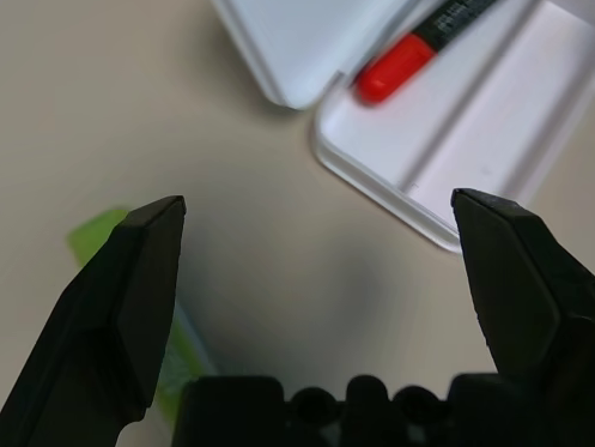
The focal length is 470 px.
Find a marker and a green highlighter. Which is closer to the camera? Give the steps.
Marker: at (395, 67), depth ≈ 19.6 cm
Green highlighter: at (184, 363), depth ≈ 16.4 cm
Compare the depths: 16.4 < 19.6
Answer: green highlighter
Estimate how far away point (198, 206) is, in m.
0.191
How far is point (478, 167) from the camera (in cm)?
20.0
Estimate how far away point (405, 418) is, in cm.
5.9
